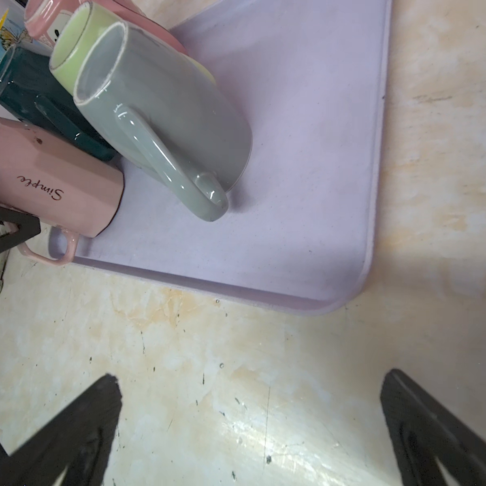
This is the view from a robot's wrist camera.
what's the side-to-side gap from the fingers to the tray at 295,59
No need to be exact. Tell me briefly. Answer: 3 cm right, approximately.
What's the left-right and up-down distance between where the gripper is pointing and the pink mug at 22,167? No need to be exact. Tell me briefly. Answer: Shift it 20 cm left and 3 cm up.
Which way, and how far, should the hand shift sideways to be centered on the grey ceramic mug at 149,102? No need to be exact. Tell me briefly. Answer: 6 cm left, approximately.
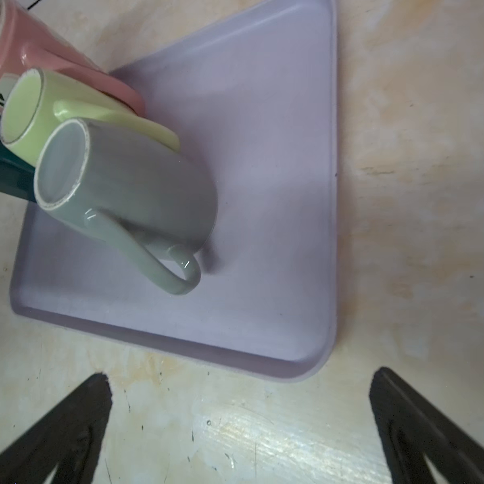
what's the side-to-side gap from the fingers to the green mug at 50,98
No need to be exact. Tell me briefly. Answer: 13 cm left, approximately.
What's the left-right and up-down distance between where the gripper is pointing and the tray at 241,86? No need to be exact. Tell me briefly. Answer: Shift it 0 cm left and 9 cm up.
